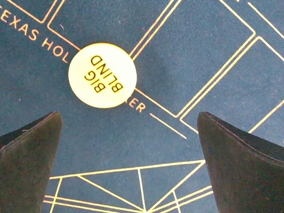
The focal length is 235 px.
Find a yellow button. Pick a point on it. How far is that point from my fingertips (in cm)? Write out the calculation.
Where the fingertips would meet: at (130, 114), depth ≈ 14.9 cm
Yellow button: at (101, 75), depth ≈ 17.5 cm
Ahead = object depth − fingertip depth = 17.5 − 14.9 = 2.6 cm
Right of the fingertips ≈ -2.2 cm
Down from the fingertips ≈ -2.6 cm
Straight-line distance = √(ahead² + right² + down²) = √(2.6² + (-2.2)² + (-2.6)²) = 4.3 cm
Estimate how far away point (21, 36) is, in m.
0.166
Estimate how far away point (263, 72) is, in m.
0.183
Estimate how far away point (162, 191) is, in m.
0.229
